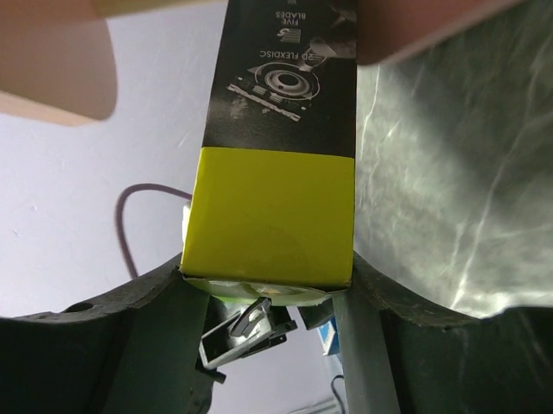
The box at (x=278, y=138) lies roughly 5.5 cm from the fingertips.
